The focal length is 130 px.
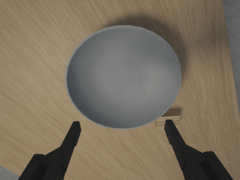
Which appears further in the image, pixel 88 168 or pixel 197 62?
pixel 88 168

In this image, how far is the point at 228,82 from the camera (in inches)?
10.53

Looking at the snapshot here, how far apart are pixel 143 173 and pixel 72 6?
18.81 inches

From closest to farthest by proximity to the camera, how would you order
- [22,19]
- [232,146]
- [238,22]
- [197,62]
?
1. [22,19]
2. [197,62]
3. [232,146]
4. [238,22]

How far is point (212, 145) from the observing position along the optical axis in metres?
0.364

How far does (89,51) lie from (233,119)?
14.21 inches

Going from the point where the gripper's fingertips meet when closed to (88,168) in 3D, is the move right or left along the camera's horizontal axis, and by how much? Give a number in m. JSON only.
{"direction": "left", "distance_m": 0.099}

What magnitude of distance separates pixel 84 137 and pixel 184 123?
0.252 m

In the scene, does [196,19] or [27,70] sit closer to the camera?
[196,19]

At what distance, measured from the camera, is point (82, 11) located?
0.203 metres

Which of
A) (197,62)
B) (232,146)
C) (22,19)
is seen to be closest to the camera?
(22,19)

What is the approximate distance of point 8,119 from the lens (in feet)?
1.012

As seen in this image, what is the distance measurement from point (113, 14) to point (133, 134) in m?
0.268

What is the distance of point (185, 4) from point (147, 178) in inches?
19.34

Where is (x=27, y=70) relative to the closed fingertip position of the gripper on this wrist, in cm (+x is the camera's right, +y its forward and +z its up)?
(-17.6, 11.3, 7.2)

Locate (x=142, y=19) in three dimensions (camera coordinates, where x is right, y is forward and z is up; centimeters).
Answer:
(3.6, 20.9, 11.1)

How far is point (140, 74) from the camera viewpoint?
0.824ft

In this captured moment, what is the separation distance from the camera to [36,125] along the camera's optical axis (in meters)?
0.318

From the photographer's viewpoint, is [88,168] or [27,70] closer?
[27,70]

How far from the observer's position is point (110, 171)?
0.421 meters

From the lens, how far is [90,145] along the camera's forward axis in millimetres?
358

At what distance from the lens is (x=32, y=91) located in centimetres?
27.2

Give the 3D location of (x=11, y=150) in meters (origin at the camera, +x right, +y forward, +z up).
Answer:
(-0.295, 0.362, -0.164)

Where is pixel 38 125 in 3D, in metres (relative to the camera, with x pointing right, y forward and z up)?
(-0.196, 0.318, -0.084)

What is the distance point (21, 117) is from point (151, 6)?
34.8cm

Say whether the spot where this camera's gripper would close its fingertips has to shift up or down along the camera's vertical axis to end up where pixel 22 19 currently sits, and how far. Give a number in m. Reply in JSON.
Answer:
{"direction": "up", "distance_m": 0.146}

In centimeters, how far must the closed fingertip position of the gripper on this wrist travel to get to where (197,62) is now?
19.8
